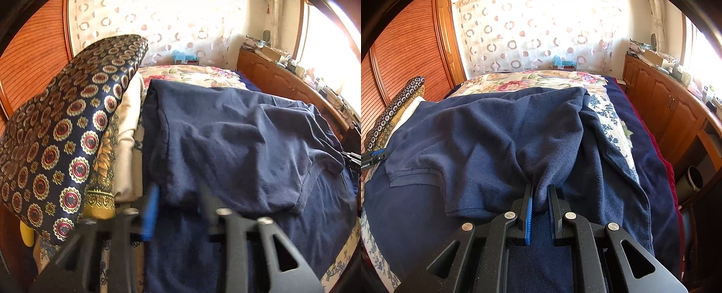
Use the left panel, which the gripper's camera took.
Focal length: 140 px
Is the spot at 256,88 farther from the camera than the spot at 261,47, or is it the other way around?
a) the spot at 256,88
b) the spot at 261,47

b)

how far apart the spot at 256,88 and the spot at 167,175
a) 101.9 inches
b) 48.6 inches

b)

What depth does the camera see the spot at 109,108 at?
a) 28.3 inches
b) 14.6 inches
c) 7.6 inches
d) 3.9 inches

d)

I'd like the distance from the camera to the spot at 67,181.
a) 5.1 inches
b) 2.4 inches

b)

Distance from the spot at 269,203 to the spot at 261,47?
a) 80.1 inches
b) 164.4 inches

a)

What's the camera depth reading for the spot at 167,175?
a) 7.2 inches
b) 4.7 inches
c) 3.1 inches
d) 2.1 inches

b)

What distance separates the spot at 269,203 from the camera?
a) 18.2 inches
b) 4.3 inches
c) 8.8 inches

b)

